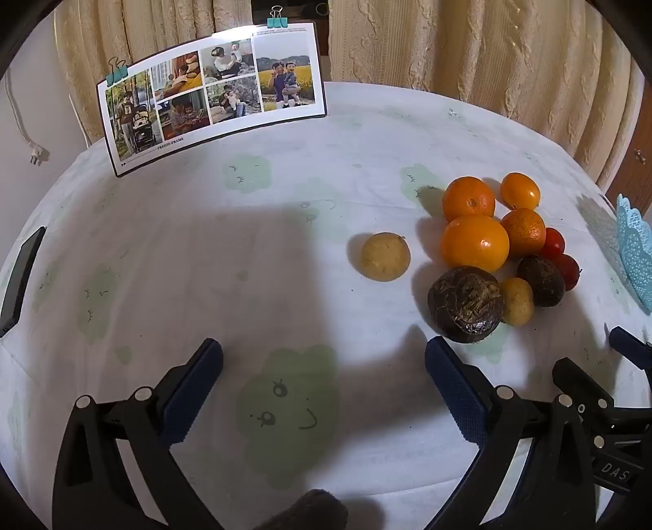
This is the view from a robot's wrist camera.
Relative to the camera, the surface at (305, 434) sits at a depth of 91 millimetres.
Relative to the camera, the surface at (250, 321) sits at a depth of 123 millimetres.
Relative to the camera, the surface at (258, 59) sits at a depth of 216 millimetres.
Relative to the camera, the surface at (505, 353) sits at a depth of 108 millimetres.
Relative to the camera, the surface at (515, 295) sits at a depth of 107 millimetres.
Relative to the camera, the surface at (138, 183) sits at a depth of 214 millimetres.
